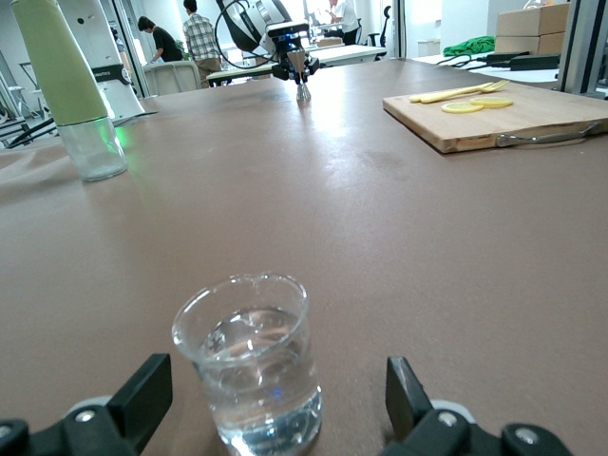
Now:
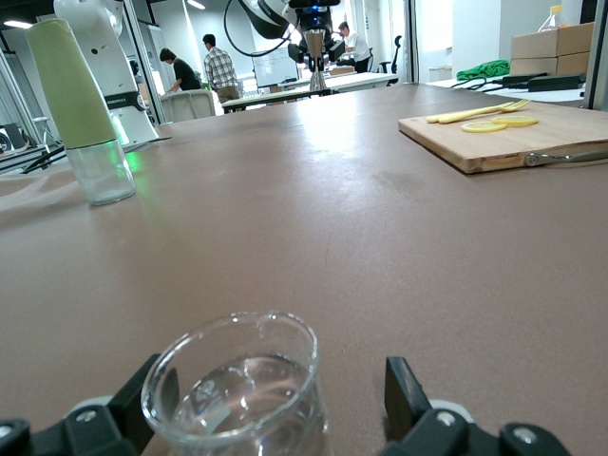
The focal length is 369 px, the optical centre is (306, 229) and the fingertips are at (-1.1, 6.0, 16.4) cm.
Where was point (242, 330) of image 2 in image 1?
[240, 290]
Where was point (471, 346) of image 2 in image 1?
[432, 302]
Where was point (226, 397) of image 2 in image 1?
[233, 342]
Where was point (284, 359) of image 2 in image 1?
[278, 310]
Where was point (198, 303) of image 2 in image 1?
[197, 270]
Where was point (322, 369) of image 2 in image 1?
[308, 322]
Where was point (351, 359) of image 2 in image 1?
[332, 315]
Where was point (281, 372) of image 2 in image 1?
[279, 322]
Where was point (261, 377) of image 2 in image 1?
[258, 327]
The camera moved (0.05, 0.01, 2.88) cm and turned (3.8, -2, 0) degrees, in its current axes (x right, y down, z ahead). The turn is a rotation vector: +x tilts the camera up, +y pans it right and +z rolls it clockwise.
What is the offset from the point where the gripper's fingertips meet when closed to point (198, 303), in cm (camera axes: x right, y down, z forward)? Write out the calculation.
In image 1: (197, 270)
Lens distortion: small
Corrected for the turn = (197, 270) rotated by (-3.8, 2, 0) degrees = (210, 294)
Parallax in x = 210 - 198 = 12 px
Pixels from centre = 210 - 306 = -96 px
Depth = (focal length * move right - pixels from centre * move ahead) / parallax = (369 * 0.05 - (-96) * 2.88) / 12 = (18.45 - (-276.48)) / 12 = 294.93 / 12 = 24.6 cm
Right of the camera = (x - centre x) * depth / focal length = (198 - 306) * 24.6 / 369 = -7.2 cm
Down from the camera = (y - centre y) * depth / focal length = (303 - 229) * 24.6 / 369 = 4.9 cm
Offset = (right, down, depth) - fingertips = (-7.2, 4.9, 24.6) - (-1.1, 6.0, 16.4) = (-6.1, -1.1, 8.2) cm
Would closing now pinch that exact spot? no
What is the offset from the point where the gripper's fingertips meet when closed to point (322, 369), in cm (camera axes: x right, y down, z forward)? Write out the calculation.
In image 1: (308, 322)
Lens distortion: small
Corrected for the turn = (308, 322) rotated by (-3.8, 2, 0) degrees = (321, 349)
Parallax in y = 349 - 369 = -20 px
Pixels from centre = 349 - 229 = 120 px
Depth = (focal length * move down - pixels from centre * move ahead) / parallax = (369 * 0.01 - 120 * 2.88) / (-20) = (3.69 - 345.6) / (-20) = -341.91 / (-20) = 17.1 cm
Right of the camera = (x - centre x) * depth / focal length = (322 - 306) * 17.1 / 369 = 0.7 cm
Down from the camera = (y - centre y) * depth / focal length = (369 - 229) * 17.1 / 369 = 6.5 cm
Offset = (right, down, depth) - fingertips = (0.7, 6.5, 17.1) - (-1.1, 6.0, 16.4) = (1.8, 0.5, 0.7) cm
Would closing now pinch that exact spot? maybe
